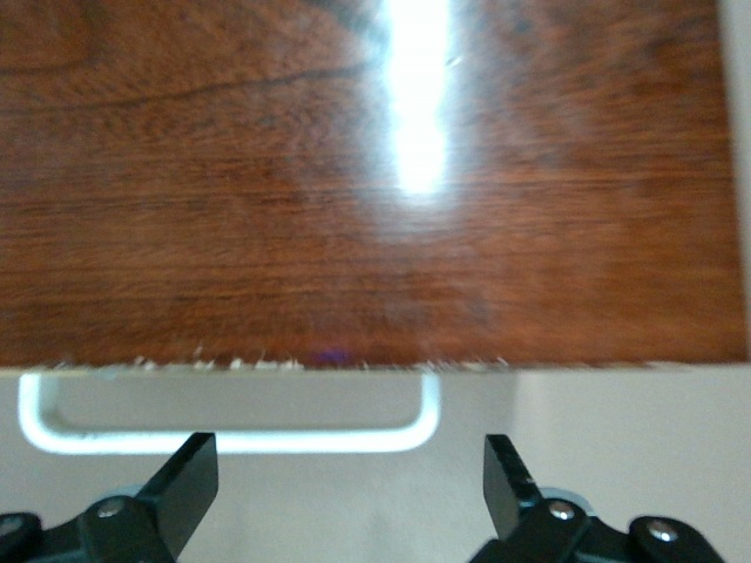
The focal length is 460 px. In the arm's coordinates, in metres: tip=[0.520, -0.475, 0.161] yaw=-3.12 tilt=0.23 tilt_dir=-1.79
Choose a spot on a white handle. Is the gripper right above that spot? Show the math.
White handle: pixel (42, 427)
Spot straight below the gripper: (353, 402)
Gap right in the picture ≈ -0.221 m
Gap up in the picture ≈ -0.013 m
Picture right, in the arm's axes = (cos(yaw), sin(yaw)) = (cos(-3.12), sin(-3.12)) = (-1.000, -0.022)
Picture up, in the arm's axes = (-sin(yaw), cos(yaw)) = (0.022, -1.000)
Move = gap right · picture right + gap up · picture up = -0.221 · (-1.000, -0.022) + (-0.013) · (0.022, -1.000) = (0.221, 0.018) m
Target = tip + move = (0.520, -0.475) + (0.221, 0.018) = (0.741, -0.457) m
Distance to move = √(0.221² + 0.018²) = 0.222 m
Lined up (within 0.02 m)? 0.222 ≥ 0.02, so no
